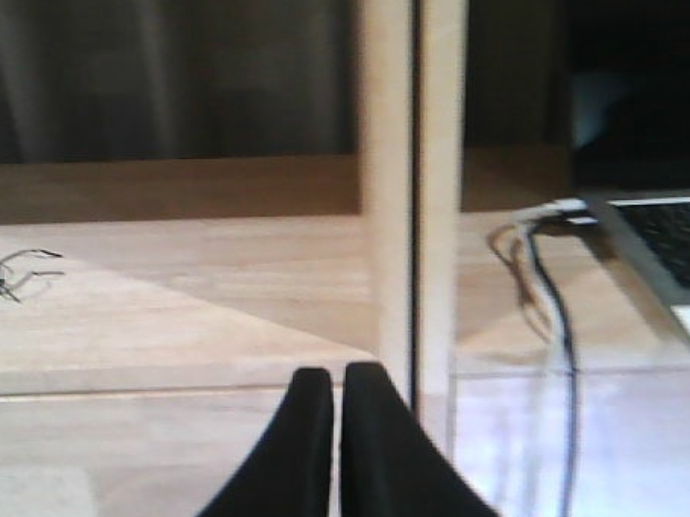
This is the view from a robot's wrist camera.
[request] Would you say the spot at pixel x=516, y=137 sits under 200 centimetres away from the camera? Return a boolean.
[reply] True
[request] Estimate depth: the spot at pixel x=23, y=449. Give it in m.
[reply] 0.429
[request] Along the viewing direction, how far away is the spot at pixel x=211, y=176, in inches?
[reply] 25.1
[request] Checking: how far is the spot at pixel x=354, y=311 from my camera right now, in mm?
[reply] 444
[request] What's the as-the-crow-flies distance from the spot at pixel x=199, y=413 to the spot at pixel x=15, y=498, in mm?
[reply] 125
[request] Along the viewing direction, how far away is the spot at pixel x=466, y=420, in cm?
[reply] 43.9
